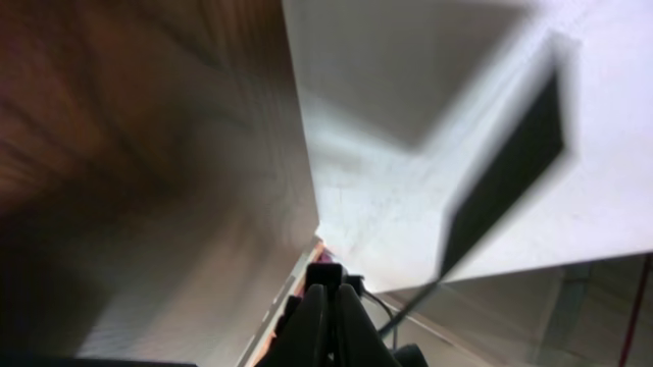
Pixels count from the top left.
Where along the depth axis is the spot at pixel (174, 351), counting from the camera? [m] The spot at pixel (174, 351) sits about 0.383 m away.
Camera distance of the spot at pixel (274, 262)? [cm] Maybe 68.4 cm.
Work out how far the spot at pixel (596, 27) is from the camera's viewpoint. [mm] Close to 167 mm.
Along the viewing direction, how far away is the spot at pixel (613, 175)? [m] The spot at pixel (613, 175) sits about 0.252 m away.
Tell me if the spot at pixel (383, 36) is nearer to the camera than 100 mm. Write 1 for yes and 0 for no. 0
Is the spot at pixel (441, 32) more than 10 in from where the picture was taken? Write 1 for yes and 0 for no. 0
